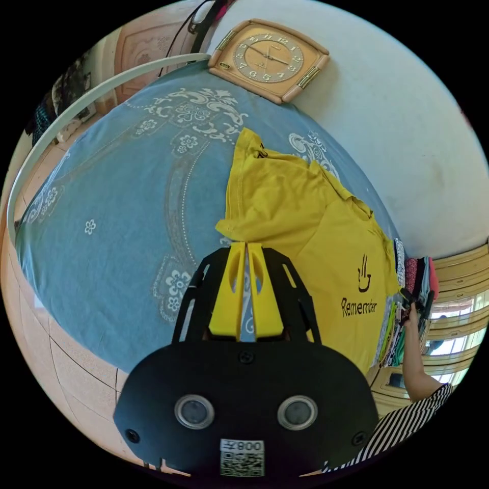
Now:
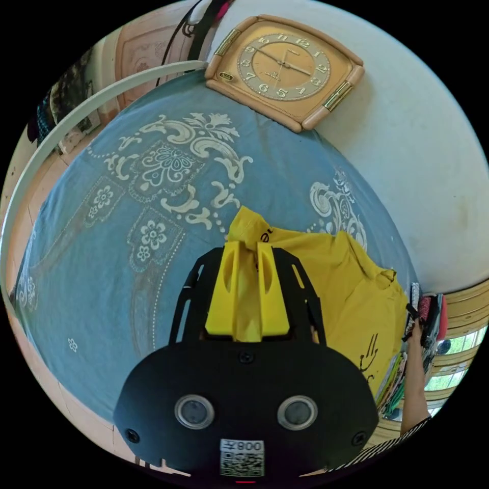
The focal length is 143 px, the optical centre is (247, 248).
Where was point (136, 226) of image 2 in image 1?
[177, 137]
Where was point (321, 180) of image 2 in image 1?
[298, 133]
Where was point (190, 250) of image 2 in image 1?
[213, 150]
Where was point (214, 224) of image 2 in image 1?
[227, 140]
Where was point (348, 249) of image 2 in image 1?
[321, 172]
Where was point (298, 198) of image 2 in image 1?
[280, 138]
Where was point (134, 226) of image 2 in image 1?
[175, 137]
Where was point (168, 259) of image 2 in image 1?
[199, 152]
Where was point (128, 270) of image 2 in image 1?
[170, 156]
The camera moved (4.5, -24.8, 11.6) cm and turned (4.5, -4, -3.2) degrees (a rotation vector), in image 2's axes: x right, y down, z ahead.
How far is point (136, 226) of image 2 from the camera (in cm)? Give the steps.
In image 1: (177, 137)
Lens distortion: too large to triangulate
Depth by eye ≈ 20.9 cm
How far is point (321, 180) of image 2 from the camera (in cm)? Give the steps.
In image 1: (298, 133)
Lens distortion: too large to triangulate
Depth by eye ≈ 41.8 cm
